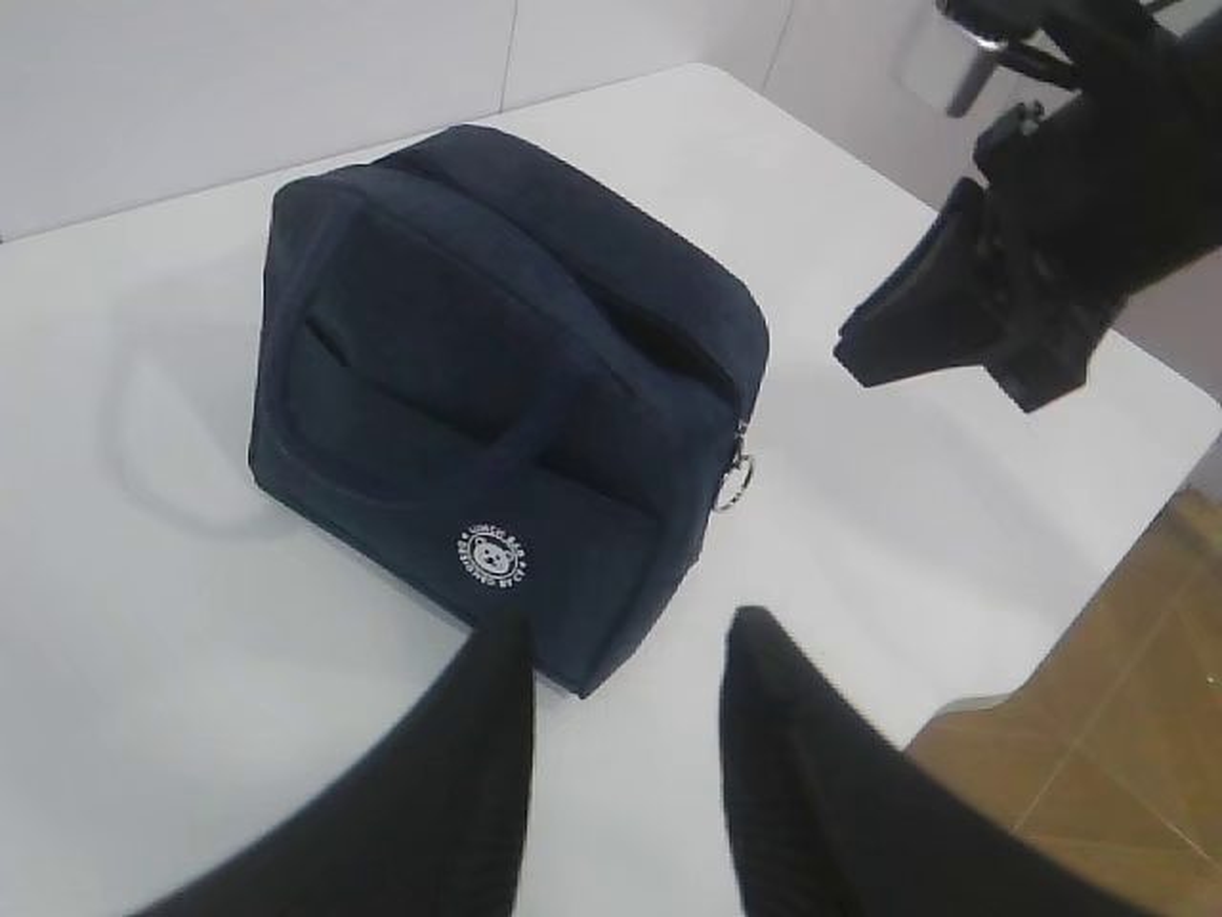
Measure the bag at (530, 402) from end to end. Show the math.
Actual size ≈ 20.1 cm
Edge pixels: (272, 233), (707, 517)
Size in the image = sqrt((707 - 272)^2 + (517 - 233)^2) = 520 px
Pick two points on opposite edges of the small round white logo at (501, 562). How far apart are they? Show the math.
Actual size ≈ 3.1 cm
Edge pixels: (463, 537), (523, 577)
Size in the image = sqrt((523 - 463)^2 + (577 - 537)^2) = 72 px
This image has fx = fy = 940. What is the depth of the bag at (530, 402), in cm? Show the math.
Distance = focal length * actual size / size in the image = 940 * 20.1 / 520 = 36.3 cm
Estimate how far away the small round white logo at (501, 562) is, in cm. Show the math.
Distance = focal length * actual size / size in the image = 940 * 3.1 / 72 = 40.5 cm
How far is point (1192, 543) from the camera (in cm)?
159.3
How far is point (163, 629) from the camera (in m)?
0.430
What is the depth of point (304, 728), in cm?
41.5
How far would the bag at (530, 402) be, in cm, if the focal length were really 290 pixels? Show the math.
Distance = focal length * actual size / size in the image = 290 * 20.1 / 520 = 11.2 cm
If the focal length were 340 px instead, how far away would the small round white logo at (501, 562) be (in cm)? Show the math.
Distance = focal length * actual size / size in the image = 340 * 3.1 / 72 = 14.6 cm
